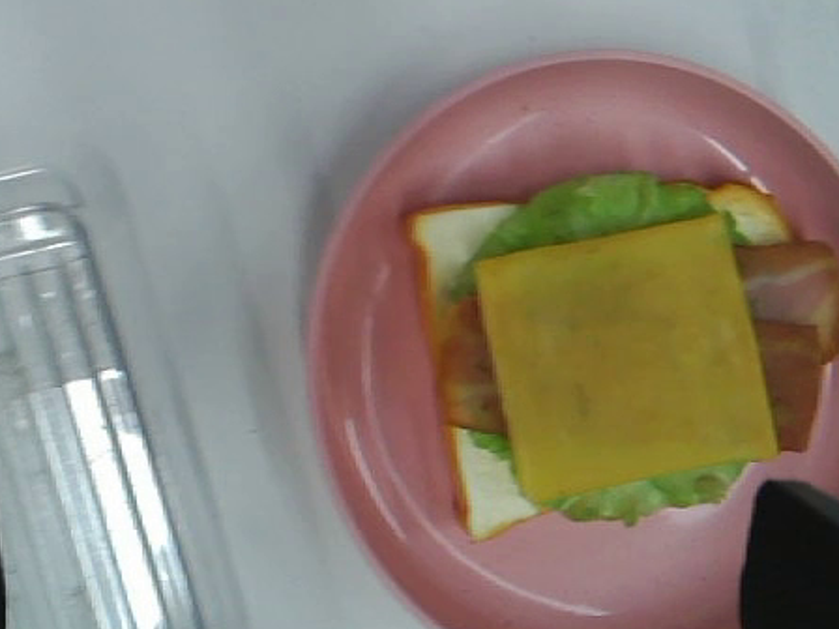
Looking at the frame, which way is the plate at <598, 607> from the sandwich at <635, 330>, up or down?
down

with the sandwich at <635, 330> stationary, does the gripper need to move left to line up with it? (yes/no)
no

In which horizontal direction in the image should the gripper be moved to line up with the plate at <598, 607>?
right

